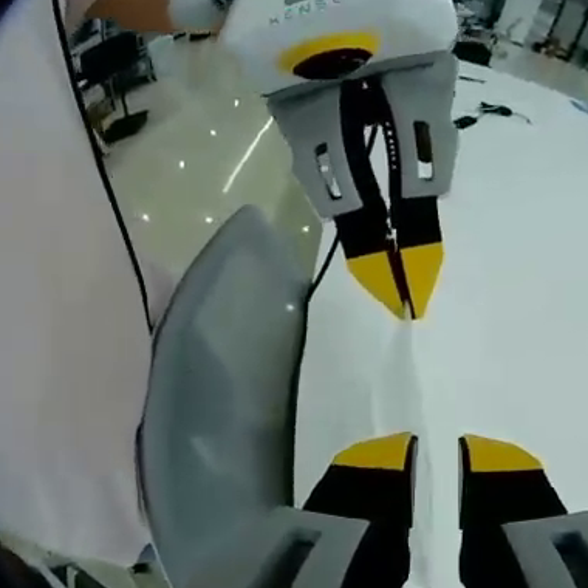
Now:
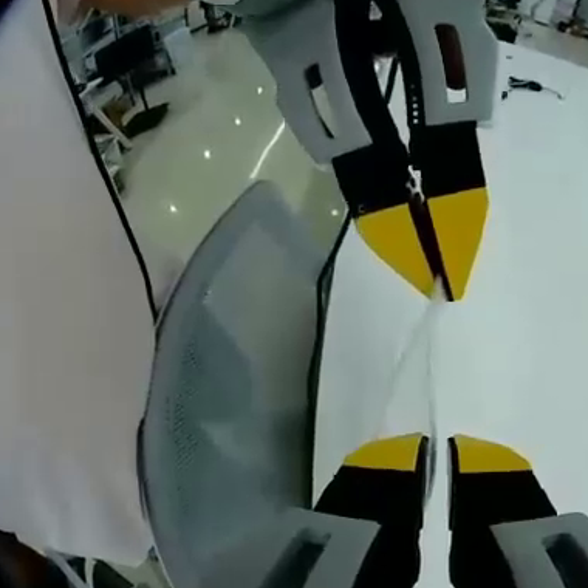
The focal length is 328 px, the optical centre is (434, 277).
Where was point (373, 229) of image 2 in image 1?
[360, 268]
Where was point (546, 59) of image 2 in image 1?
[518, 83]
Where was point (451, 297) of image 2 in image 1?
[414, 316]
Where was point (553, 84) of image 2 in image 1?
[523, 109]
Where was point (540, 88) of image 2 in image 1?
[510, 114]
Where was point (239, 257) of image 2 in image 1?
[227, 277]
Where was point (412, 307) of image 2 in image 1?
[387, 325]
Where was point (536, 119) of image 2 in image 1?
[505, 144]
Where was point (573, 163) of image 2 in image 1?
[538, 188]
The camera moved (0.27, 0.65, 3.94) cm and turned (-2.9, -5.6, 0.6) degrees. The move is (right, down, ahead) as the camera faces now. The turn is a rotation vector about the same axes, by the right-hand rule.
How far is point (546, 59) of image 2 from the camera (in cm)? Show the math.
Same point in image 1: (518, 83)
Lens distortion: too large to triangulate
Estimated depth ≈ 128.1 cm
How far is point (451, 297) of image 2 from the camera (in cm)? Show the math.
Same point in image 1: (414, 316)
Lens distortion: small
With the camera's turn undone = (414, 316) rotated by (2.9, 5.6, -0.6) degrees = (446, 299)
Shift in x = 446 - 451 = -5 px, too small to triangulate
Estimated depth ≈ 13.0 cm
